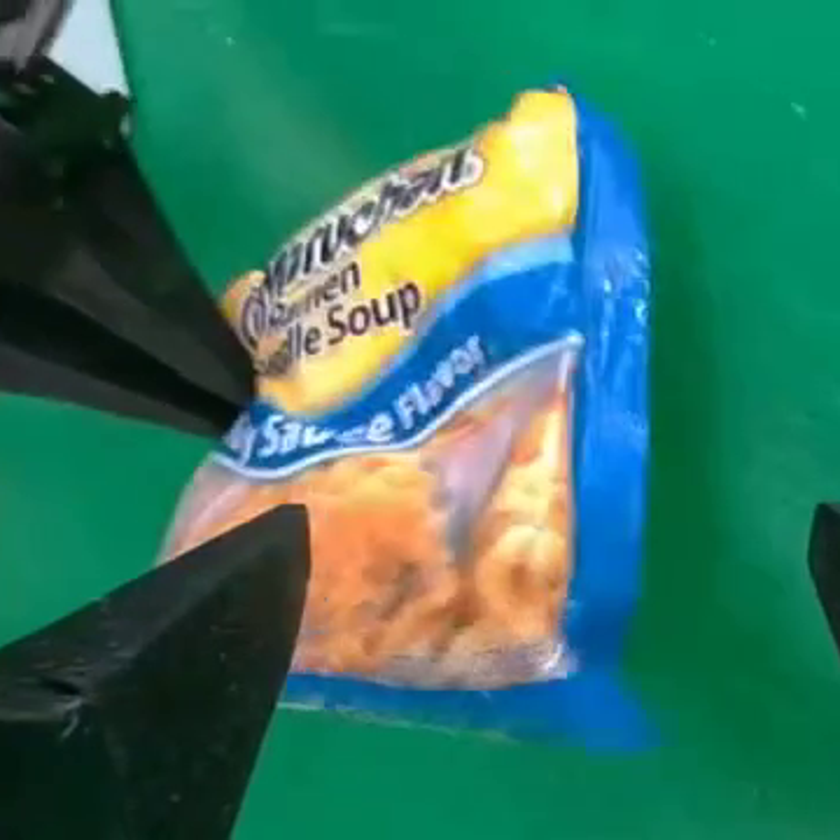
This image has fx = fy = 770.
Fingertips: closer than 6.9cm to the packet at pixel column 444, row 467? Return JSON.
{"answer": true}
